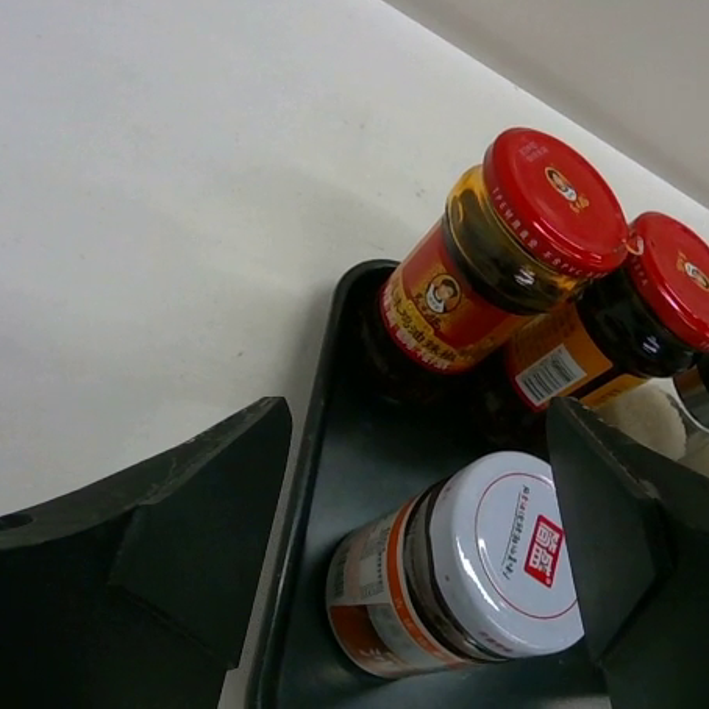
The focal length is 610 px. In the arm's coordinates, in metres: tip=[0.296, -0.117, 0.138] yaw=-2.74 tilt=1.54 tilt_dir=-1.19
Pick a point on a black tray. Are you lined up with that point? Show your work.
Black tray: at (369, 455)
Where the gripper would land if lowered vertically: (243, 551)
Gap right in the picture: about 0.050 m
Gap up in the picture: about 0.054 m
Picture right, in the arm's axes = (cos(yaw), sin(yaw)) = (cos(-2.74), sin(-2.74)) = (-0.920, -0.391)
Picture up, in the arm's axes = (-sin(yaw), cos(yaw)) = (0.391, -0.920)
Move = gap right * picture right + gap up * picture up = 0.050 * (-0.920, -0.391) + 0.054 * (0.391, -0.920) = (-0.025, -0.069) m
Target = tip + move = (0.296, -0.117) + (-0.025, -0.069) = (0.271, -0.186) m
Distance to move = sqrt((-0.025)^2 + (-0.069)^2) = 0.073 m
Lined up (within 0.02 m)? 0.073 >= 0.02, so no
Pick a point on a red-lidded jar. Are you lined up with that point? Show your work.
Red-lidded jar: at (531, 228)
Where the gripper would land if lowered vertically: (243, 551)
Gap right in the picture: about 0.037 m
Gap up in the picture: about 0.078 m
Picture right, in the arm's axes = (cos(yaw), sin(yaw)) = (cos(-2.74), sin(-2.74)) = (-0.920, -0.391)
Picture up, in the arm's axes = (-sin(yaw), cos(yaw)) = (0.391, -0.920)
Move = gap right * picture right + gap up * picture up = 0.037 * (-0.920, -0.391) + 0.078 * (0.391, -0.920) = (-0.004, -0.086) m
Target = tip + move = (0.296, -0.117) + (-0.004, -0.086) = (0.292, -0.203) m
Distance to move = sqrt((-0.004)^2 + (-0.086)^2) = 0.086 m
Lined up (within 0.02 m)? 0.086 >= 0.02, so no
